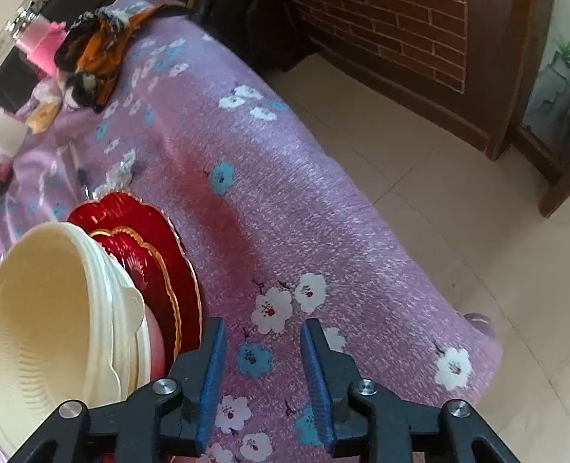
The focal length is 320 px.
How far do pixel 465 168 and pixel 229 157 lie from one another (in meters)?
0.912

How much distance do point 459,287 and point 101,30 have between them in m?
0.962

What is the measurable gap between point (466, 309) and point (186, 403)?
0.872 meters

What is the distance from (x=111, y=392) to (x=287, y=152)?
0.165 meters

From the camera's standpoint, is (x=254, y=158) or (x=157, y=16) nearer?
(x=254, y=158)

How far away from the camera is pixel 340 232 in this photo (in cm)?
16.7

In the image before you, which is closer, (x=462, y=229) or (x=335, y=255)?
(x=335, y=255)

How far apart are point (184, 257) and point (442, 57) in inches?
33.16

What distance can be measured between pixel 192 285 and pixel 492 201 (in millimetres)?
949

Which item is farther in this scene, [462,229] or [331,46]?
[331,46]

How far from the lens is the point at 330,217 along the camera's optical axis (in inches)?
6.72

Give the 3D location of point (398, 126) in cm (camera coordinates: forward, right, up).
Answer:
(99.1, 39.3, 35.9)

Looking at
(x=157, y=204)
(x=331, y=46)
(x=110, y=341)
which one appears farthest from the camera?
(x=331, y=46)

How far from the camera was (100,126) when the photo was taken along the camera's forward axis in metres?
0.321

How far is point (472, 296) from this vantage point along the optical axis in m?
0.751

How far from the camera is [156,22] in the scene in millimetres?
343

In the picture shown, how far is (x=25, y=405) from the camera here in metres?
0.132

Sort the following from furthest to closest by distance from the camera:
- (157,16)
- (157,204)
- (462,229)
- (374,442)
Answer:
(462,229)
(157,16)
(157,204)
(374,442)

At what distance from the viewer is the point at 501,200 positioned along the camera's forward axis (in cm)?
79.4

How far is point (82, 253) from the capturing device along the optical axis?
131 mm

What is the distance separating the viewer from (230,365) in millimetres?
169

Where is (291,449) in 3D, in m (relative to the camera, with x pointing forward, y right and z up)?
(0.139, 0.006, -0.116)

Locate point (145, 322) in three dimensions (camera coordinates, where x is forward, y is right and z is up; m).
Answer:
(0.137, -0.067, -0.044)
